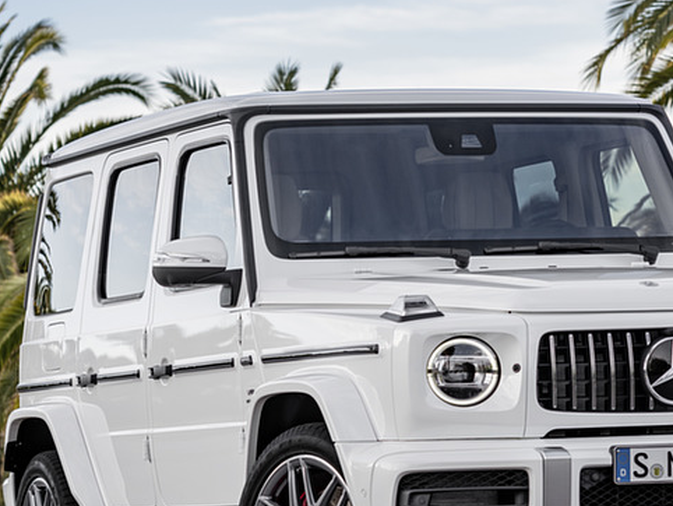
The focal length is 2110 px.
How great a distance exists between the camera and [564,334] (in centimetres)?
779

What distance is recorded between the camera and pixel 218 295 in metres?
8.96

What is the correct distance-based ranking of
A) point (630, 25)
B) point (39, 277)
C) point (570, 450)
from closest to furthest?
1. point (570, 450)
2. point (39, 277)
3. point (630, 25)

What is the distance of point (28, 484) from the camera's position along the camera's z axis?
1047cm

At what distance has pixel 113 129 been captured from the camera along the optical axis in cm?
1018

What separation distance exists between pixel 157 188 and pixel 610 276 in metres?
2.38

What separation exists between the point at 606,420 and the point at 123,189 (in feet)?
10.7

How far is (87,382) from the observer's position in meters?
9.98

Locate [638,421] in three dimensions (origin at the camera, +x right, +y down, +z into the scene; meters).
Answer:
(1.12, 0.62, 7.76)

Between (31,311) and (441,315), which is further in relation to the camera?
(31,311)

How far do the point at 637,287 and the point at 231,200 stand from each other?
196cm

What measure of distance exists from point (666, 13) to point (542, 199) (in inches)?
439

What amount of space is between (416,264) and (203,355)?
101 centimetres

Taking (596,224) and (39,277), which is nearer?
(596,224)

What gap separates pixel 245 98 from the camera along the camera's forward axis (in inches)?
361

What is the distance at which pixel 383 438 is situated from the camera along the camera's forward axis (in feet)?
25.2

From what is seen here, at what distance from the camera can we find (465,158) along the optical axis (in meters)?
9.14

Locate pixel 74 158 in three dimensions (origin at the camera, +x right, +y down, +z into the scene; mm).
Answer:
(-1321, -475, 10693)

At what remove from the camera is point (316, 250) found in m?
8.83

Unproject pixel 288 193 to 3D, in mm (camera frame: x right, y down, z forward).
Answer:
(-204, -252, 8974)

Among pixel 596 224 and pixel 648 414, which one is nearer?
pixel 648 414

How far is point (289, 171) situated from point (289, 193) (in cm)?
11

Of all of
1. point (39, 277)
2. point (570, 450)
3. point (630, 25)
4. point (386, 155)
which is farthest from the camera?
point (630, 25)
